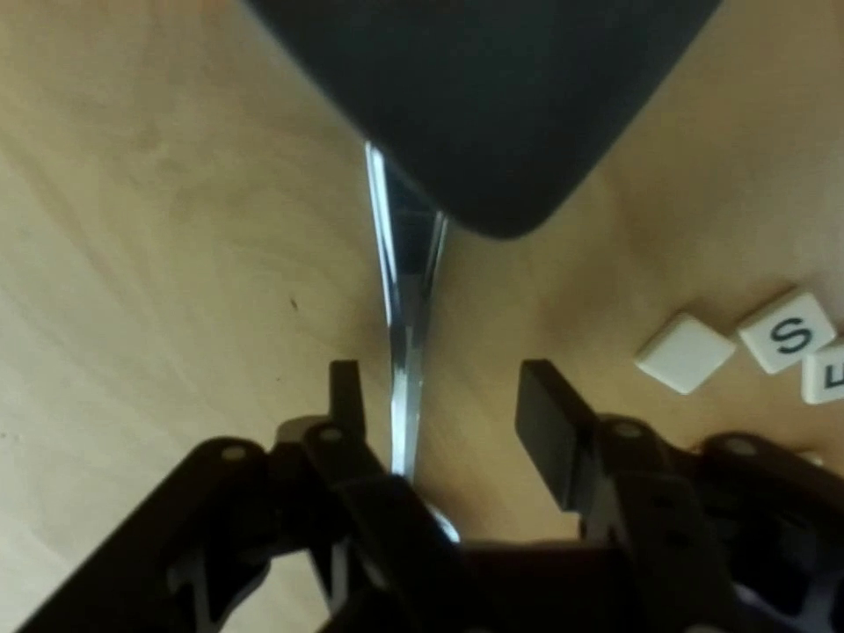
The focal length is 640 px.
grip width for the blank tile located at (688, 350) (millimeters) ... 18
